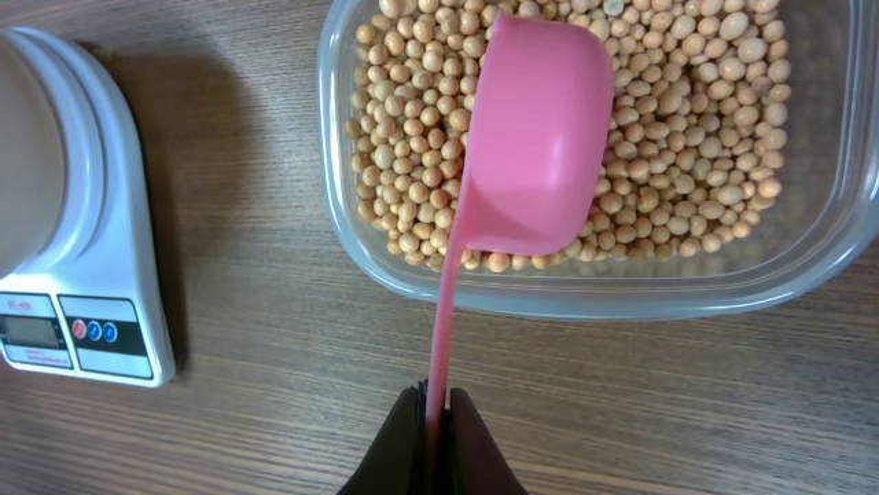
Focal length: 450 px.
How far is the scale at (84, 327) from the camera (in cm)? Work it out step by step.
Actual size ≈ 20.6 cm
Edge pixels: (87, 52), (87, 377)
Size in the image = 377 - 52 = 325 px
Distance from the camera = focal length * actual size / size in the image = 450 * 20.6 / 325 = 28.5 cm
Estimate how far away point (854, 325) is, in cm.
17.4
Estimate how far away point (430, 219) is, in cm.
15.1
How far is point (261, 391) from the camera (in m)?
0.27
